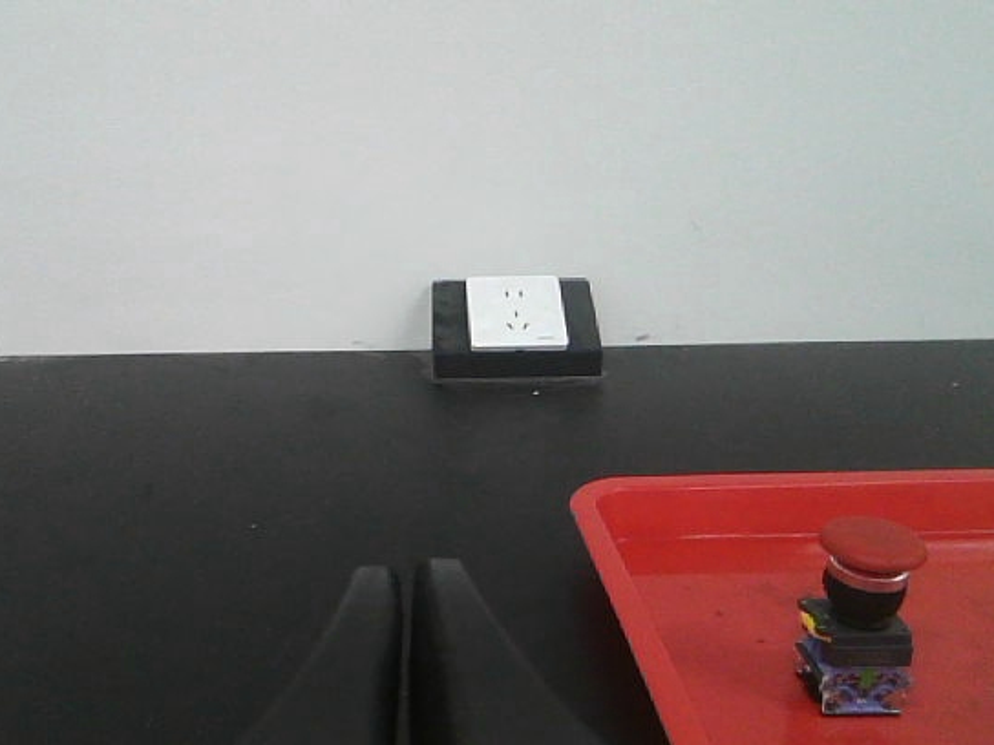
Which has the larger distance to the camera, the red mushroom cap or the red tray? Answer: The red tray
Set the gripper width for the red mushroom cap: how wide is it? Give it in centimetres. Round it. Don't use digits. Answer: Four centimetres
